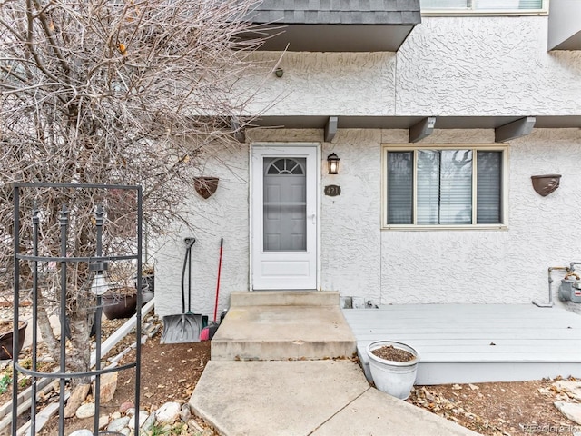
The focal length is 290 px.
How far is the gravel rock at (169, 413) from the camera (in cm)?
274.4
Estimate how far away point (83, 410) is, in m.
2.81
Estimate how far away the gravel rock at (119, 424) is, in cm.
265.6
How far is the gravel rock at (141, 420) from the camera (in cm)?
271.7
